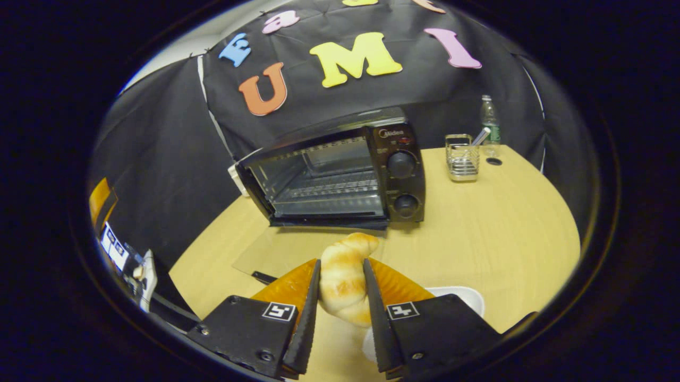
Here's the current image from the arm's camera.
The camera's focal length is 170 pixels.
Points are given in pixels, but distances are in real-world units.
A straight line from point (483, 214) to point (359, 320) would be 0.314 m long.
The distance separating point (277, 155) and point (381, 100) is roughly 0.548 m.
From where the picture was taken, point (358, 103) is about 0.611 m away.
The distance between the lens and point (271, 103) is 0.681 m.
The scene depth at point (381, 100) is 0.577 m.
The camera sees point (253, 231) at a depth of 0.437 m.
Point (359, 320) is at a depth of 0.083 m.
From where the picture was taken, point (483, 214) is about 0.243 m away.
